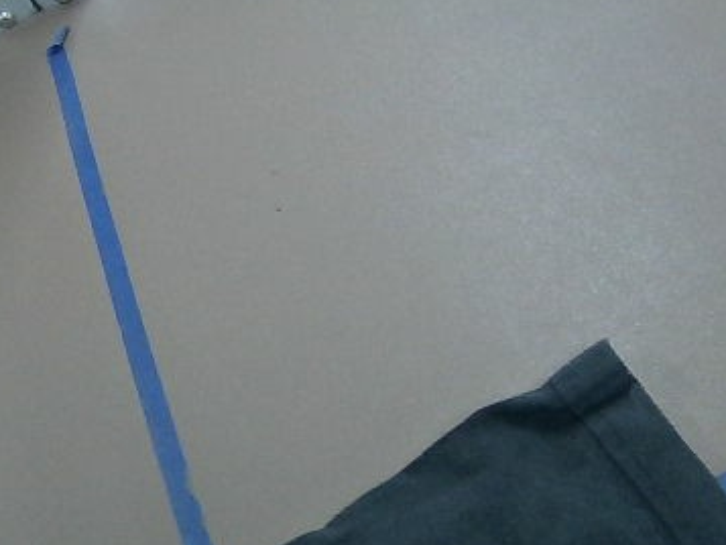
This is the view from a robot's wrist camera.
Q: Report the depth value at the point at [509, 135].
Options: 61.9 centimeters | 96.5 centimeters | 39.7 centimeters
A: 39.7 centimeters
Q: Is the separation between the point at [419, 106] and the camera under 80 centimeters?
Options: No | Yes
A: Yes
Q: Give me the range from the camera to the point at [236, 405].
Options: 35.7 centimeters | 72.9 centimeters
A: 35.7 centimeters
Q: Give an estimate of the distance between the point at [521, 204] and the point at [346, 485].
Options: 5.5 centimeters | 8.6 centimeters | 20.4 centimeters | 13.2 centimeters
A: 13.2 centimeters
